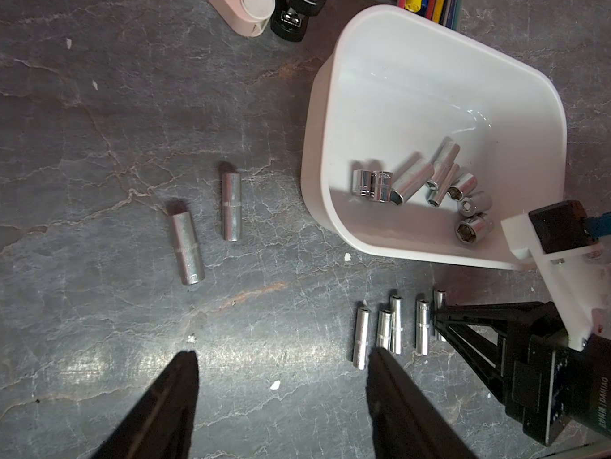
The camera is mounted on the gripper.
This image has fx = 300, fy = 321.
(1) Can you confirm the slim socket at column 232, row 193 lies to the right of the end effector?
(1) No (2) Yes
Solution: 1
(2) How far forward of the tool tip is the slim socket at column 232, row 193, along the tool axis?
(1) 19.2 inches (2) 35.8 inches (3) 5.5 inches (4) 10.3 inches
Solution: 3
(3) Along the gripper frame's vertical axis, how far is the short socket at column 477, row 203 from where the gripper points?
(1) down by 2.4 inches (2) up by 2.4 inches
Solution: 1
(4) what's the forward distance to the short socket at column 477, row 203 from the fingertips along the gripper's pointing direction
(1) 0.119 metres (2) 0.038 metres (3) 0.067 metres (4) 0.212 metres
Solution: 4
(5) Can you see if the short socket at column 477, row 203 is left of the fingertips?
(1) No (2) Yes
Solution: 1
